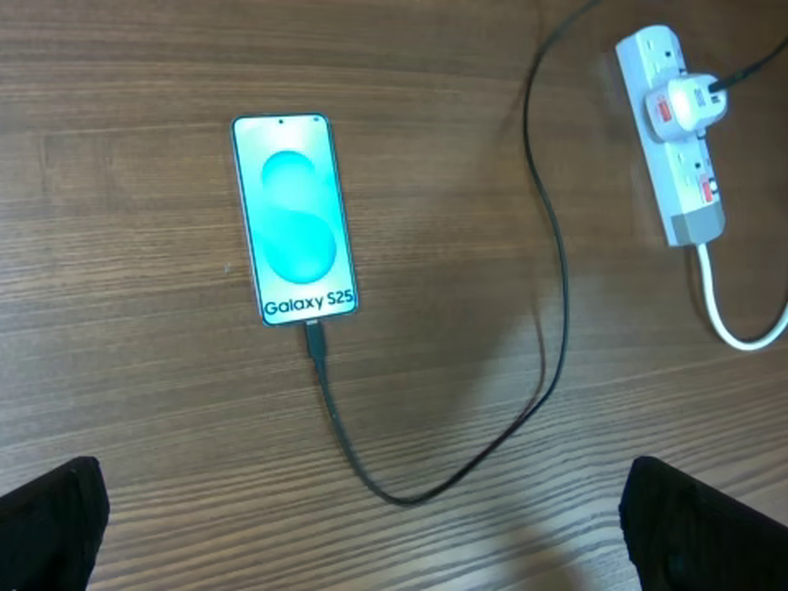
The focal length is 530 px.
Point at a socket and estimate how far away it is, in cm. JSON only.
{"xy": [650, 50], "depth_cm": 48.7}
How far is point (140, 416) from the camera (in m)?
0.338
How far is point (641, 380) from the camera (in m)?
0.492
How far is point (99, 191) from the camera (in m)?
0.338
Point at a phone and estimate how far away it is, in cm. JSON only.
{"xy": [304, 278], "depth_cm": 37.4}
